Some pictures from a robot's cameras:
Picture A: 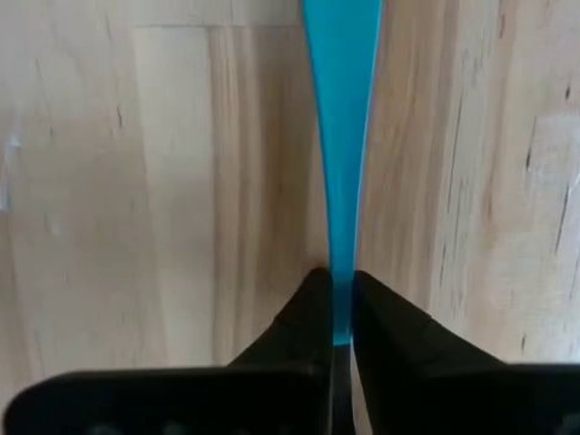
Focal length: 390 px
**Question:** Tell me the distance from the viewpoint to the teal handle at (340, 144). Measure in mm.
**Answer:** 80

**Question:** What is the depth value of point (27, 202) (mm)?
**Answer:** 89

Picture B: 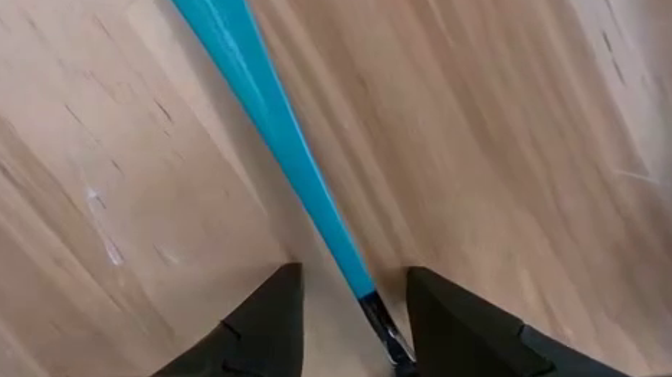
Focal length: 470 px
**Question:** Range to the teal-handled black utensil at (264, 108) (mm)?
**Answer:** 94

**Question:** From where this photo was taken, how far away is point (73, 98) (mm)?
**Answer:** 92

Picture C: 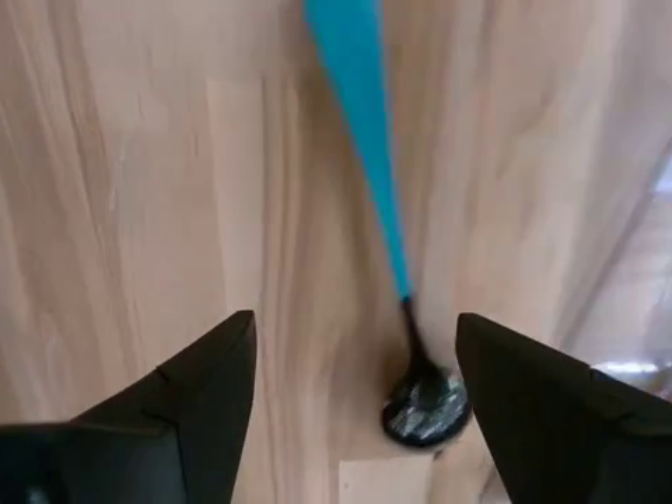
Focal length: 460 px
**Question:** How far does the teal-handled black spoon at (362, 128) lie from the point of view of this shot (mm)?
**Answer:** 151

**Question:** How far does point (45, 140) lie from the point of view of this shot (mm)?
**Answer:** 143

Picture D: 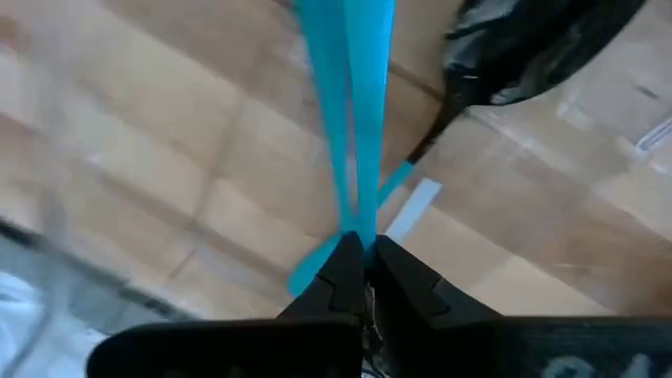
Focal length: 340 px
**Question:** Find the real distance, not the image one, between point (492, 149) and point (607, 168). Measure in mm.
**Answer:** 44

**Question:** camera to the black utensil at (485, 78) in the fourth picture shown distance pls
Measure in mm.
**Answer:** 121

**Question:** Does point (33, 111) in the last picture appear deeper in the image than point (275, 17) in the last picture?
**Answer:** Yes

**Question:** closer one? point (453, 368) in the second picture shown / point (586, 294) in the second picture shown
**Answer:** point (453, 368) in the second picture shown

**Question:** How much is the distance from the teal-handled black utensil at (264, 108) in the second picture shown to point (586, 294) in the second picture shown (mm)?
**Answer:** 84

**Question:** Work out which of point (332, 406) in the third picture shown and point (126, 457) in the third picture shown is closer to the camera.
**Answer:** point (126, 457) in the third picture shown

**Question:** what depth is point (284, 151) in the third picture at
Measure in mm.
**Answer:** 152

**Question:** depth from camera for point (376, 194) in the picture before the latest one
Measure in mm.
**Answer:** 161

